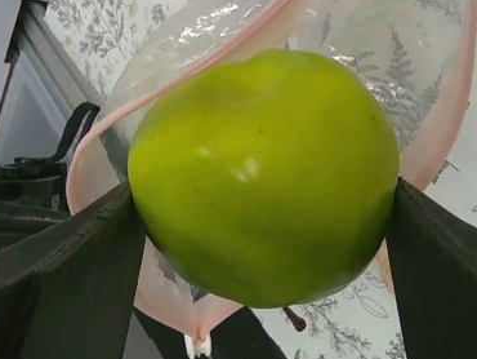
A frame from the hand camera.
### How far is the yellow-green fruit at column 264, row 162 from where the picture was taken? Reply in plain English.
The yellow-green fruit at column 264, row 162 sits 0.110 m from the camera.

### With the gripper opened to 0.03 m, will the yellow-green fruit at column 264, row 162 fit between the fingers?
no

